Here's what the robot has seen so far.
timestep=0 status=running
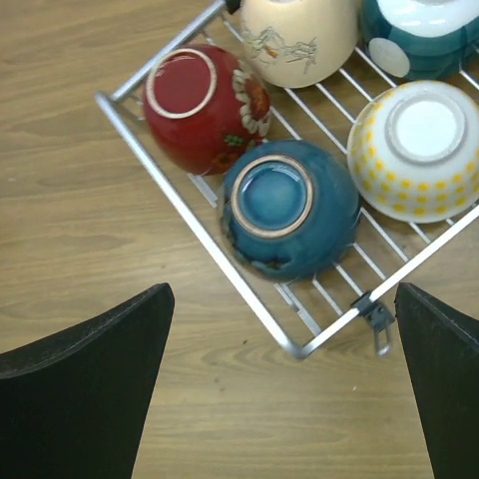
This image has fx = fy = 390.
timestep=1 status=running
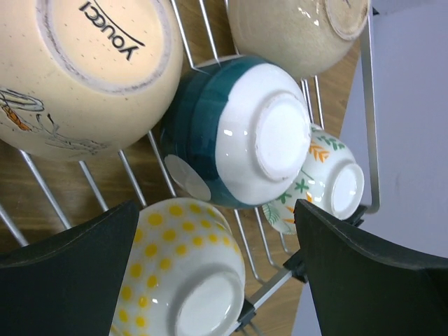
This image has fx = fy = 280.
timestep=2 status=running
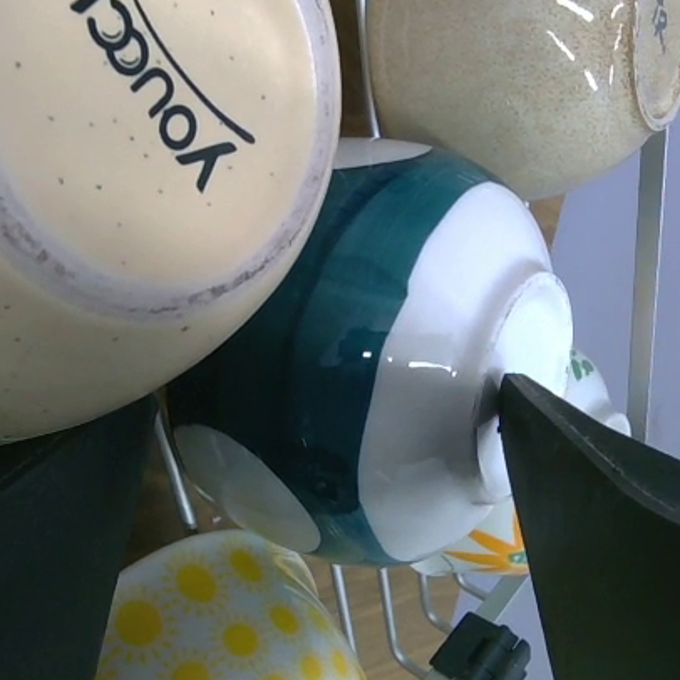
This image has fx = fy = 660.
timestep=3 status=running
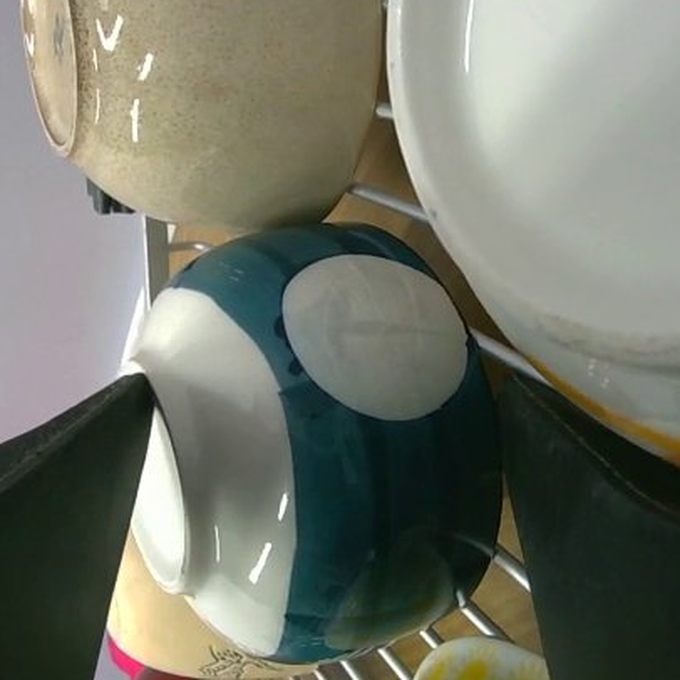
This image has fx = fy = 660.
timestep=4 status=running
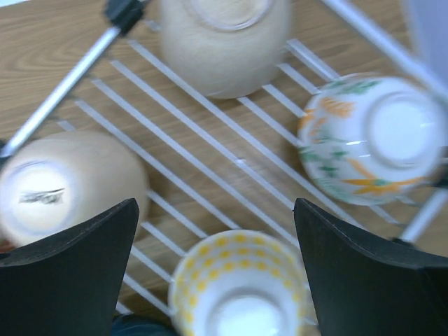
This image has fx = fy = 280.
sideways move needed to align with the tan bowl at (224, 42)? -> 0.6 cm right.
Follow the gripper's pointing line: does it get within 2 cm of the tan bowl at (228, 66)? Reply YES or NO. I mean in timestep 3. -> NO
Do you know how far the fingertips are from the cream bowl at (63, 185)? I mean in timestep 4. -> I estimate 10.3 cm.
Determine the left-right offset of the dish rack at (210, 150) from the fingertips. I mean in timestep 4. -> 0.9 cm left.
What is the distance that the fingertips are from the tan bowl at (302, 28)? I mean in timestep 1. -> 13.8 cm.
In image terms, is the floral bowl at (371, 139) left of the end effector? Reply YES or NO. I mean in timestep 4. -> NO
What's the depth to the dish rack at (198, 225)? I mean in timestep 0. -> Depth: 30.9 cm.
